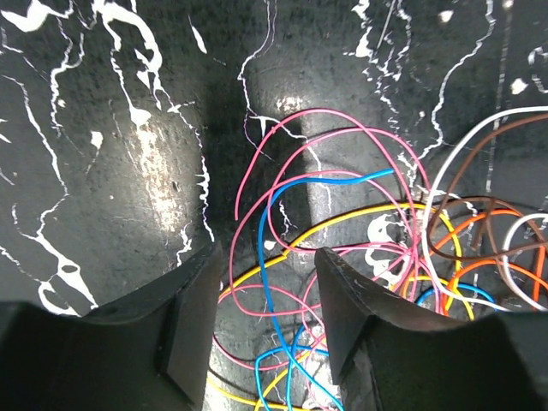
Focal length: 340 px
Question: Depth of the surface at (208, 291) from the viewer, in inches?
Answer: 4.3 inches

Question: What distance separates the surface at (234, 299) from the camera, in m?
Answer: 0.175 metres

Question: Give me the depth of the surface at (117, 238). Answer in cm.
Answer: 15.7 centimetres

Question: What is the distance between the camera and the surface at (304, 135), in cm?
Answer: 14.9 centimetres

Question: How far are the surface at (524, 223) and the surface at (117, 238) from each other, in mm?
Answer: 209 millimetres

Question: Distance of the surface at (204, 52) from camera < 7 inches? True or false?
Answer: true

